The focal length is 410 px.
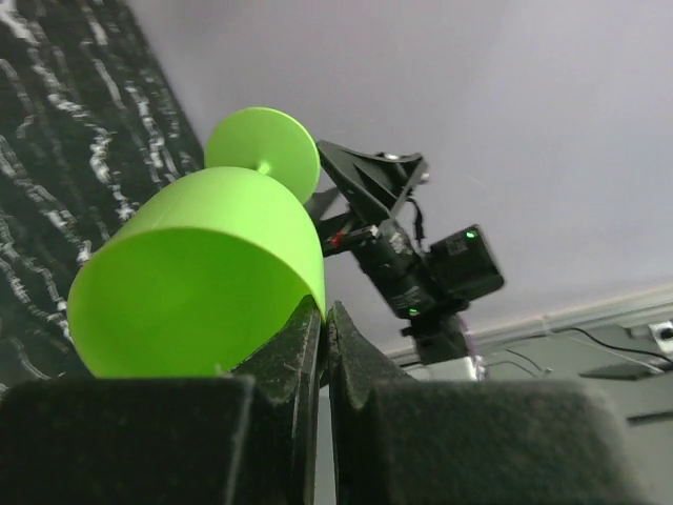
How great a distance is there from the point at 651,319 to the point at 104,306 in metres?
0.91

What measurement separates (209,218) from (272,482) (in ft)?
0.27

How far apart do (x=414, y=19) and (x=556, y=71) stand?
219 millimetres

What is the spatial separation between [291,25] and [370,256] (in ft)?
1.38

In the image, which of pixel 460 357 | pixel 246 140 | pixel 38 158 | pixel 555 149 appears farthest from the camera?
pixel 555 149

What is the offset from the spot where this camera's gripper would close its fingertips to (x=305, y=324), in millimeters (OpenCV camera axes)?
(-4, 0, -39)

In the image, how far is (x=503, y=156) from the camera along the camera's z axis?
2.165 ft

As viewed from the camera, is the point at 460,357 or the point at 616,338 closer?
the point at 460,357

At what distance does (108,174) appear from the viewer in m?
0.44

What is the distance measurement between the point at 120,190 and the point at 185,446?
48.6 cm

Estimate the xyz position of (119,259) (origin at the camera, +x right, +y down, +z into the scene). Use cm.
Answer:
(-7.3, 0.1, 14.2)

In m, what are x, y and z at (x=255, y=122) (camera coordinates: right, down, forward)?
(-0.045, -0.081, 0.252)

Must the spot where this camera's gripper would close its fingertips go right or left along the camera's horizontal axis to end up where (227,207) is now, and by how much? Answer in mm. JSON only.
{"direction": "left", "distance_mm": 29}

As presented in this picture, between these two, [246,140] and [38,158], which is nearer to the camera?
[246,140]

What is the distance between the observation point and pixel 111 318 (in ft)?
0.47

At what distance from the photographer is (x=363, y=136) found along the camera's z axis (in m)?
0.67

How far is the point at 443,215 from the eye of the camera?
2.362ft

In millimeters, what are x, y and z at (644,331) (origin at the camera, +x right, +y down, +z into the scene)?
(582, 141, 751)

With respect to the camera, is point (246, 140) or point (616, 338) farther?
point (616, 338)

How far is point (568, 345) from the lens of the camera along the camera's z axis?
0.75 m

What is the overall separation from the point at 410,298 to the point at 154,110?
16.88 inches

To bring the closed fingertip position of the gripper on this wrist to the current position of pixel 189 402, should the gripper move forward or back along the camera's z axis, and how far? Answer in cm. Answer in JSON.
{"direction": "back", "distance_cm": 11.7}

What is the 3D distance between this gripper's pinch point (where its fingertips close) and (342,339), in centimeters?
5.0

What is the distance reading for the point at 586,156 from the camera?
2.112 feet

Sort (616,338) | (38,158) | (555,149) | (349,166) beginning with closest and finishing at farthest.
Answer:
(349,166)
(38,158)
(555,149)
(616,338)

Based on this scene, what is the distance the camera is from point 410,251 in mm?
402

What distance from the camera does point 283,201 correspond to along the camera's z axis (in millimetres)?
150
